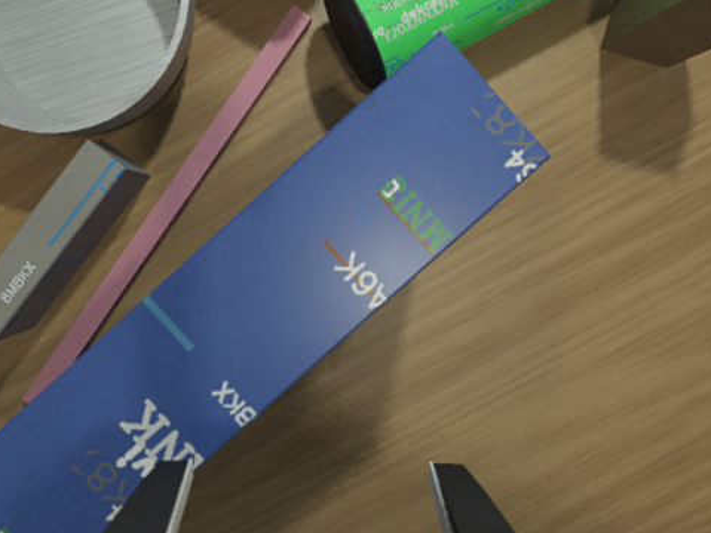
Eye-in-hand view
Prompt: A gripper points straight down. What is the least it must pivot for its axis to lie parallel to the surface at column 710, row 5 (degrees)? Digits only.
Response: 0

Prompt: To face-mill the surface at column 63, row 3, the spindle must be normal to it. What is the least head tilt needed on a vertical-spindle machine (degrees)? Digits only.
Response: 0

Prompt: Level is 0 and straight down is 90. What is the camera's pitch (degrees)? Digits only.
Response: 84

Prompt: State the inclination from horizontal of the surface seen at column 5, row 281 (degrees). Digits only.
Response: 0

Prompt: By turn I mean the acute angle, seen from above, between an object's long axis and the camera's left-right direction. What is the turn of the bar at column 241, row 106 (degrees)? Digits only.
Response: 54

